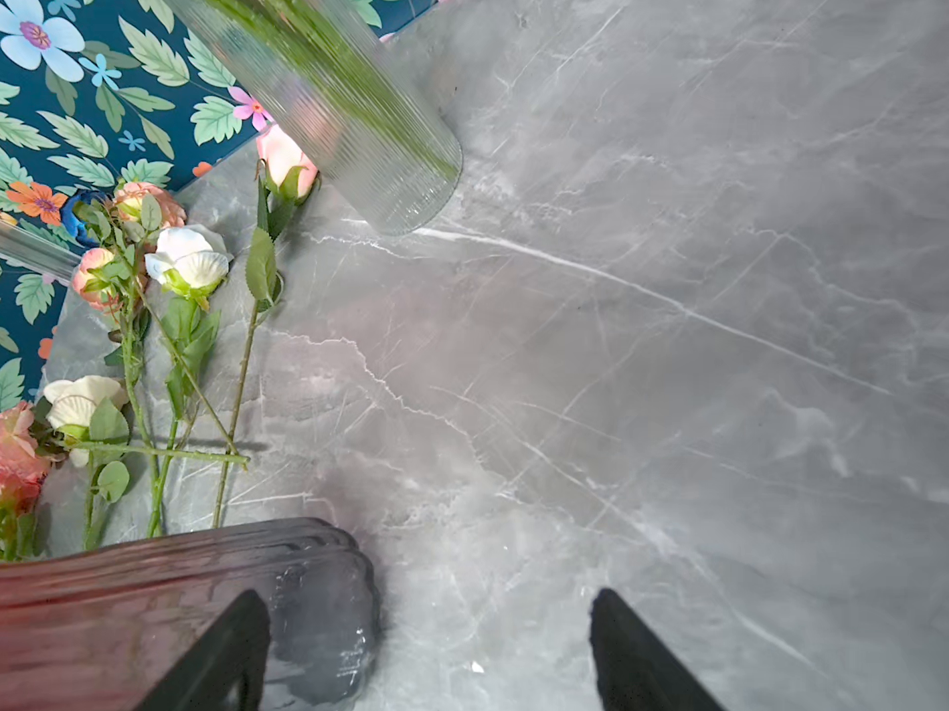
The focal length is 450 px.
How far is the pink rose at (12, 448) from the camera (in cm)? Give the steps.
Real span ≈ 7.7 cm
Edge pixels: (0, 412), (23, 480)
Span in the image = √((23 − 0)² + (480 − 412)²) = 72 px
Depth = focal length × real span ÷ span in the image = 450 × 7.7 ÷ 72 = 48.1 cm
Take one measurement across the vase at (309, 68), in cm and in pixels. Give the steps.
Real span ≈ 7.2 cm
Edge pixels: (265, 108), (362, 20)
Span in the image = √((362 − 265)² + (108 − 20)²) = 131 px
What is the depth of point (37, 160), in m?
0.570
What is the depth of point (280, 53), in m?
0.234
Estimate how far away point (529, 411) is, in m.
0.243
